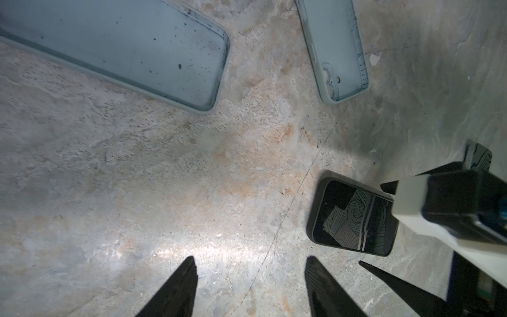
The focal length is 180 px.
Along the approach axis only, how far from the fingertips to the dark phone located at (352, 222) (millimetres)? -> About 106 mm, forward only.
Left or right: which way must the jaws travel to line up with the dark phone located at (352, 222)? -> Looks like right.
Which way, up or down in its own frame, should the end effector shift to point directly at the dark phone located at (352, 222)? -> Move down.
